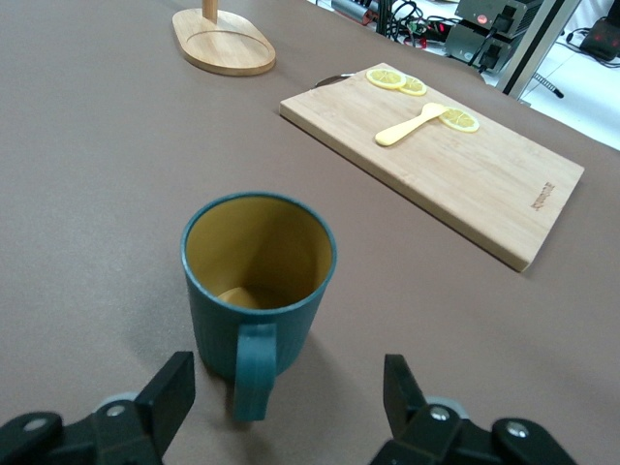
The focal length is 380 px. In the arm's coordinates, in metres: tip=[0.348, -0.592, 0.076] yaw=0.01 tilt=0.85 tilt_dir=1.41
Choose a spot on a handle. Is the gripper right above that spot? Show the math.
Handle: at (255, 377)
Going straight down, the gripper lands at: (270, 434)
Offset right in the picture ≈ -0.015 m
Offset up in the picture ≈ 0.003 m
Picture right, in the arm's axes = (cos(yaw), sin(yaw)) = (cos(0.01), sin(0.01)) = (1.000, 0.010)
Picture up, in the arm's axes = (-sin(yaw), cos(yaw)) = (-0.010, 1.000)
Move = offset right × picture right + offset up × picture up = -0.015 × (1.000, 0.010) + 0.003 × (-0.010, 1.000) = (-0.015, 0.003) m
Target = tip + move = (0.348, -0.592) + (-0.015, 0.003) = (0.333, -0.589) m
Distance to move = √((-0.015)² + 0.003²) = 0.015 m
Lined up (within 0.02 m)? 0.015 < 0.02, so yes
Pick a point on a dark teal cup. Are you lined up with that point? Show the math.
Dark teal cup: at (259, 254)
Going straight down, the gripper lands at: (270, 434)
Offset right in the picture ≈ -0.019 m
Offset up in the picture ≈ 0.105 m
Picture right, in the arm's axes = (cos(yaw), sin(yaw)) = (cos(0.01), sin(0.01)) = (1.000, 0.010)
Picture up, in the arm's axes = (-sin(yaw), cos(yaw)) = (-0.010, 1.000)
Move = offset right × picture right + offset up × picture up = -0.019 × (1.000, 0.010) + 0.105 × (-0.010, 1.000) = (-0.020, 0.105) m
Target = tip + move = (0.348, -0.592) + (-0.020, 0.105) = (0.328, -0.487) m
Distance to move = √((-0.020)² + 0.105²) = 0.107 m
Lined up (within 0.02 m)? 0.107 ≥ 0.02, so no
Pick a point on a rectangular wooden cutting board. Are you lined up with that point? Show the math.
Rectangular wooden cutting board: at (496, 186)
Going straight down, the gripper lands at: (270, 434)
Offset right in the picture ≈ 0.235 m
Offset up in the picture ≈ 0.258 m
Picture right, in the arm's axes = (cos(yaw), sin(yaw)) = (cos(0.01), sin(0.01)) = (1.000, 0.010)
Picture up, in the arm's axes = (-sin(yaw), cos(yaw)) = (-0.010, 1.000)
Move = offset right × picture right + offset up × picture up = 0.235 × (1.000, 0.010) + 0.258 × (-0.010, 1.000) = (0.232, 0.260) m
Target = tip + move = (0.348, -0.592) + (0.232, 0.260) = (0.580, -0.332) m
Distance to move = √(0.232² + 0.260²) = 0.348 m
Lined up (within 0.02 m)? 0.348 ≥ 0.02, so no
